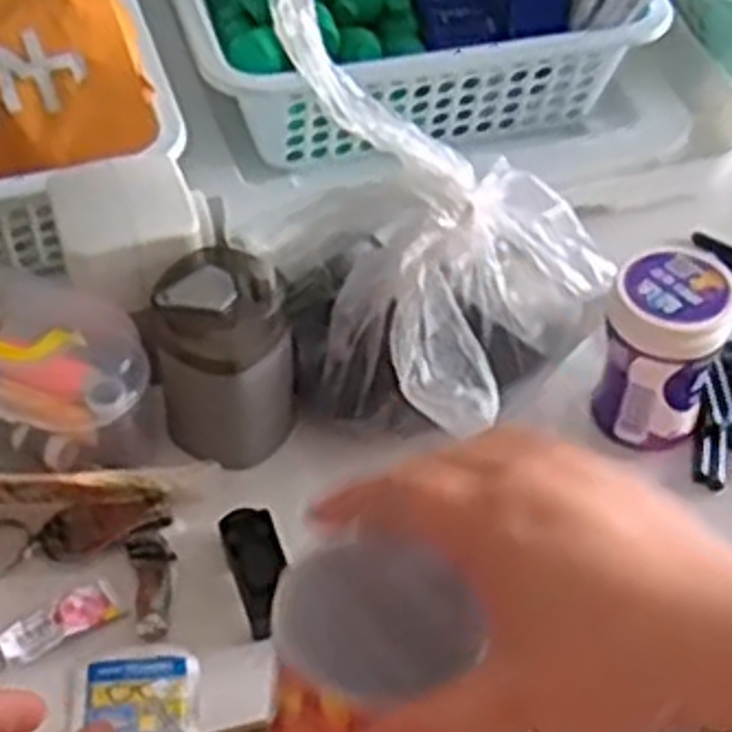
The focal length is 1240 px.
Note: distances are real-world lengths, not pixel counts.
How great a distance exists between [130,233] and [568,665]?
293mm

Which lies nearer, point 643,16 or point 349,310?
point 349,310

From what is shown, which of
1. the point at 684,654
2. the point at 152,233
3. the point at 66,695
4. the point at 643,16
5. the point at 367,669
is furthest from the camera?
the point at 643,16

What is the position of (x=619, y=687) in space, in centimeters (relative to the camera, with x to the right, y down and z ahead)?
(6.9, 8.8, 33.2)

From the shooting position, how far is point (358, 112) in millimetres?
531

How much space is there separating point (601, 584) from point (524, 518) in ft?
0.097

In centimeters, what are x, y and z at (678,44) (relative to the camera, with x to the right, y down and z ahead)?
(18.9, -19.3, 77.0)

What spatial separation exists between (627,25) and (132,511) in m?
0.368

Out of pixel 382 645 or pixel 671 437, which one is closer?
pixel 382 645

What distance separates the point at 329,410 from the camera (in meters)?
0.561

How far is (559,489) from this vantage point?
1.187 feet

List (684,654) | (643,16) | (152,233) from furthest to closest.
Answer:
(643,16) → (152,233) → (684,654)

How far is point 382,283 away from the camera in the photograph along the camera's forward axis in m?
0.541

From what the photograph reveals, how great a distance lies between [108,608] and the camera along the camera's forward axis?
0.509 meters

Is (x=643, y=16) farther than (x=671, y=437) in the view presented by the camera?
Yes

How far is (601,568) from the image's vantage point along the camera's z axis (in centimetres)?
34.1

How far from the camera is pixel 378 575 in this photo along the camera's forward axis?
1.336ft

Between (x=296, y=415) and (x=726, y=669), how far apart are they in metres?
0.282

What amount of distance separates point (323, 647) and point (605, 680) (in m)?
0.090

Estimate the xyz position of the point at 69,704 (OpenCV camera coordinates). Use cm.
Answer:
(-11.8, 13.4, 48.3)

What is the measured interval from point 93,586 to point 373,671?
191 millimetres

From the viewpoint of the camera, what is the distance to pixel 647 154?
0.712 metres

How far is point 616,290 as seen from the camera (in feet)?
1.760
